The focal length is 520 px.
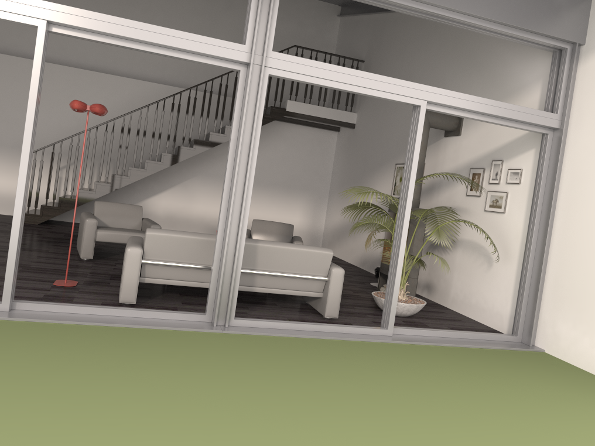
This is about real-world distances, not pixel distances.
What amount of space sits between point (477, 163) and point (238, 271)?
3.71m

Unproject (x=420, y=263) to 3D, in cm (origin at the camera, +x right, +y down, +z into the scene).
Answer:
(149, 48, 631)

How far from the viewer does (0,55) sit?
9610 mm

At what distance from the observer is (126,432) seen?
2.45m

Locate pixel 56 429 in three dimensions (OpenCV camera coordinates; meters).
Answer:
(-1.09, 0.94, 2.39)

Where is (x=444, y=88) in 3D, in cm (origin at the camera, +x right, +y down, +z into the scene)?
(214, -197, 751)

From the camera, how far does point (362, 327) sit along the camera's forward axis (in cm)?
479

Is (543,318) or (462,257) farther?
(462,257)

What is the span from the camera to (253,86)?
427 centimetres

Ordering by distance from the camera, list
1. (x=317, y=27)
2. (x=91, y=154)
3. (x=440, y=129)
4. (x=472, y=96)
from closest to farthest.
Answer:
(x=472, y=96), (x=440, y=129), (x=91, y=154), (x=317, y=27)

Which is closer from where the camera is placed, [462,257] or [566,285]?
[566,285]

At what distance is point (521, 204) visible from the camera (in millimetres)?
5716

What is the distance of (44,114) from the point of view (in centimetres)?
991

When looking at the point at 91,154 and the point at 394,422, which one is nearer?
the point at 394,422

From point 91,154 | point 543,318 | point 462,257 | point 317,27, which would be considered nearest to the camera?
point 543,318

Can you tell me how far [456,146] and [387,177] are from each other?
2.02 m

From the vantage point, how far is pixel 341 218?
1077 cm

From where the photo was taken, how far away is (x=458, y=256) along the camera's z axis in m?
6.72

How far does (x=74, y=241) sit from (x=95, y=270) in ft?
7.13

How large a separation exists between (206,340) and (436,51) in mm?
5936

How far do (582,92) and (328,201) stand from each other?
22.9 ft

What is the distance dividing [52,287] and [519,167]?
16.5ft

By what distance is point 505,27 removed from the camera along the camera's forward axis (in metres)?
4.87
